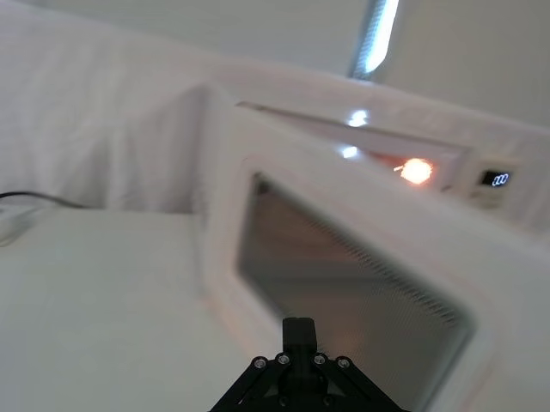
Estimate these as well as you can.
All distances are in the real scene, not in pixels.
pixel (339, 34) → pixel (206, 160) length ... 60.2 centimetres
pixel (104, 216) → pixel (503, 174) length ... 64.1 centimetres
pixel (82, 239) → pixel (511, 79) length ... 136.5 centimetres
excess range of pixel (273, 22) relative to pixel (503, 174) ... 36.1 centimetres
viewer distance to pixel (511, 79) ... 116.0 centimetres
